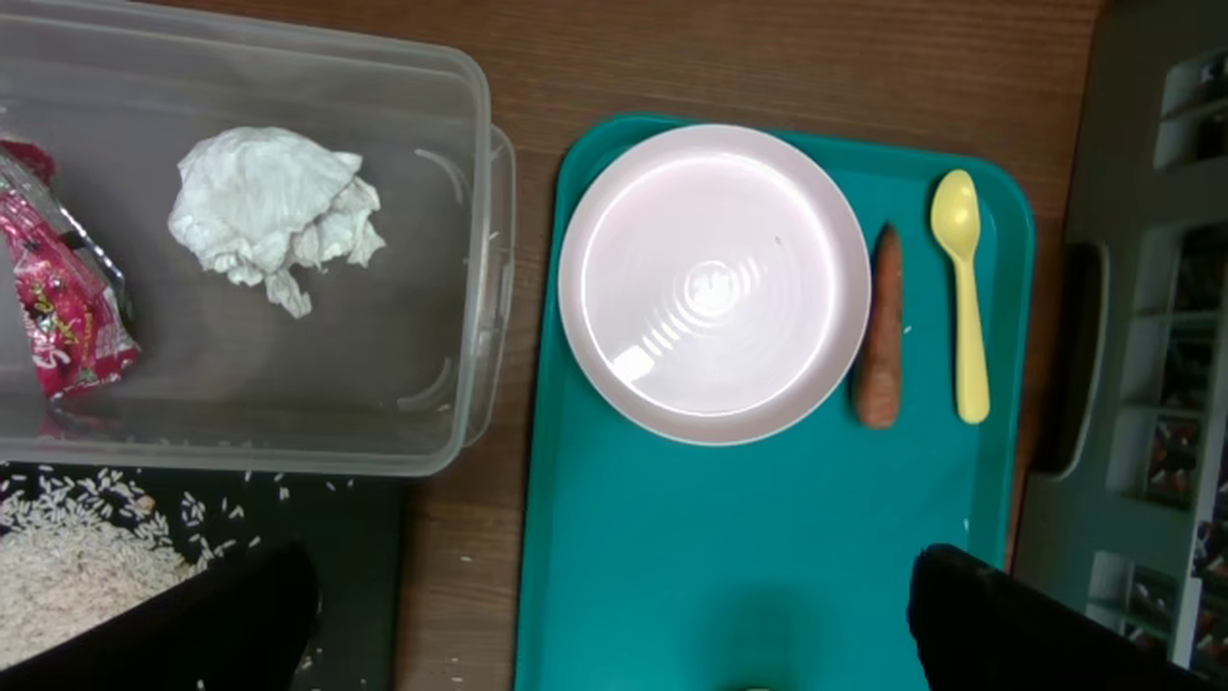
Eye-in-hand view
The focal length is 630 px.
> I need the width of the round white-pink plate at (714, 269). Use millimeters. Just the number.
188
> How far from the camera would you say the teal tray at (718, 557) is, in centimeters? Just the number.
38.6
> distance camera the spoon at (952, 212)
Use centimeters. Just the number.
38.7
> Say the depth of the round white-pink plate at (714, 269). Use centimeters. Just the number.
38.1
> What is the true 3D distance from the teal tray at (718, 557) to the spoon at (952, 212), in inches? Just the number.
10.2
